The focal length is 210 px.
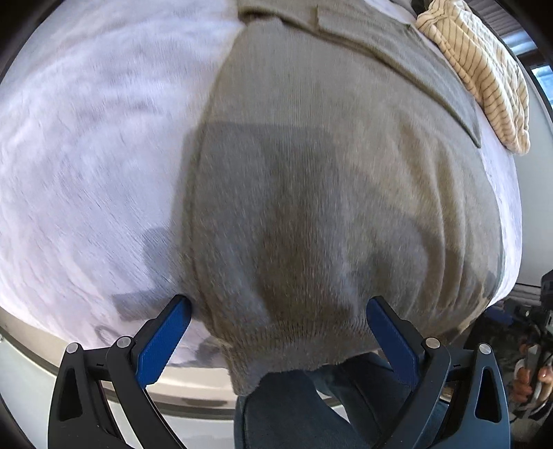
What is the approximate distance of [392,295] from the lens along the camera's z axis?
5.71 inches

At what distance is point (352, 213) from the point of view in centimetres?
13.9

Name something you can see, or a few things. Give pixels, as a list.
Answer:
- cream striped garment [484, 79]
- white sheet [86, 155]

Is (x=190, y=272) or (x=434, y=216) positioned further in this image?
(x=434, y=216)

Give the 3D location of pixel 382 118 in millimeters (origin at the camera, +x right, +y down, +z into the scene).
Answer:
(98, -105, 158)

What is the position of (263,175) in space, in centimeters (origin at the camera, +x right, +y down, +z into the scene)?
(-0.8, -3.5, 12.9)

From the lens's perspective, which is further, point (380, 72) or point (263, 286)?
point (380, 72)

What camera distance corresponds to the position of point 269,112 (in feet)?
0.437

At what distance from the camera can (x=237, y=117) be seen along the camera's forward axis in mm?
128

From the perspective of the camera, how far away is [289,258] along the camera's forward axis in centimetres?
12.8

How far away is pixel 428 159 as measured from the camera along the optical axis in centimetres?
16.5

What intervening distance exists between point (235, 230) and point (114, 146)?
0.101 metres

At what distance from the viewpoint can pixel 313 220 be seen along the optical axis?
0.424 ft

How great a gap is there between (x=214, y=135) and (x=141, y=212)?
66mm

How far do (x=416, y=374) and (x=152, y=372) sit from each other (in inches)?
3.94

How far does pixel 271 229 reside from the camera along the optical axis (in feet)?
0.423

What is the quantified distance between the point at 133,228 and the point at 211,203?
51 mm
